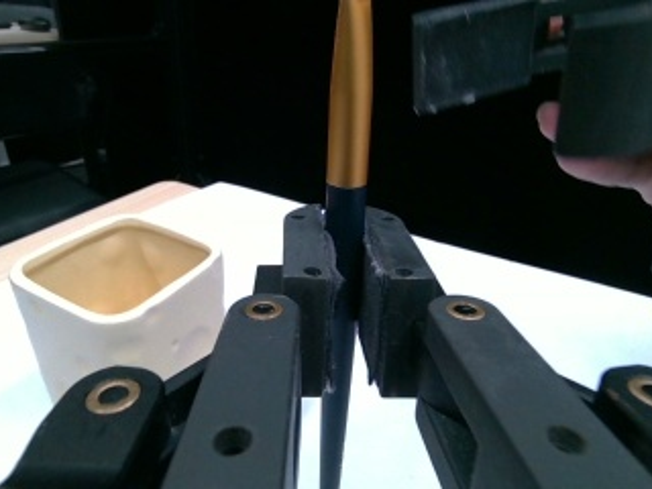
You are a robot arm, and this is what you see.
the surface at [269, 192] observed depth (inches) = 55.4
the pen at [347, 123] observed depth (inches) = 3.5
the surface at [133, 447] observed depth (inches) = 1.9
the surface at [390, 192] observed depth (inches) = 47.5
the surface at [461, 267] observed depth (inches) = 17.6
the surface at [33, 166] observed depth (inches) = 45.4
